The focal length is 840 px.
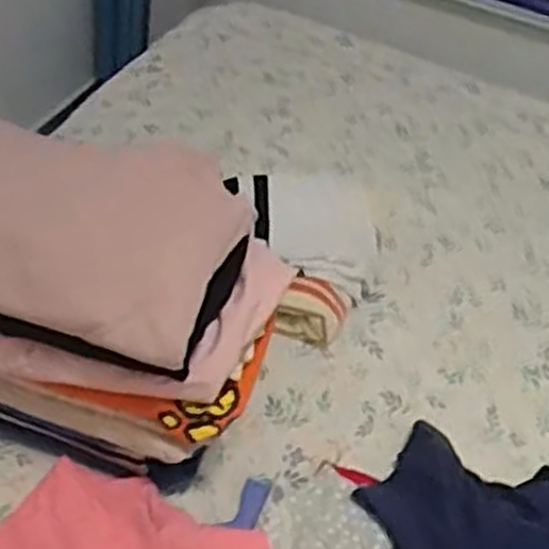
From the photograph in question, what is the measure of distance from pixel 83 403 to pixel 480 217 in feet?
2.755

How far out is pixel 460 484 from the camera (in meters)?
1.059

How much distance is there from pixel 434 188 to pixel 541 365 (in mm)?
413

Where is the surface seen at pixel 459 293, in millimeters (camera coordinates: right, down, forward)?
(294, 32, 1380)

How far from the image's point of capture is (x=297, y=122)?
171.9cm

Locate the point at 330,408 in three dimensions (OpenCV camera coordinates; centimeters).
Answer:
(7.8, 19.0, 118.8)

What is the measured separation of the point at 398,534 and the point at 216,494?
0.230 meters

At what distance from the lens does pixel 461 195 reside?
1.573 meters

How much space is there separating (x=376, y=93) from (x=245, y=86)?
26.6cm

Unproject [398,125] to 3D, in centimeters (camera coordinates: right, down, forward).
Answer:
(24.0, -29.0, 170.2)

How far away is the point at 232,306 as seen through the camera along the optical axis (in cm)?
96.8

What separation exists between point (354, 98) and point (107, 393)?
3.297 ft

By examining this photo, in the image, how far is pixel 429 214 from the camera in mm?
1506

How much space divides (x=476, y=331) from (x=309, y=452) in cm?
36.2

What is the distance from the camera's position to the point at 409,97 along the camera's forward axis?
5.664 ft

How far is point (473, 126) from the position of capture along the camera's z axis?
1717 millimetres

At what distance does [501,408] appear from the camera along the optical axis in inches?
48.16

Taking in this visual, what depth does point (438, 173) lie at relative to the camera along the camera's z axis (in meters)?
1.613
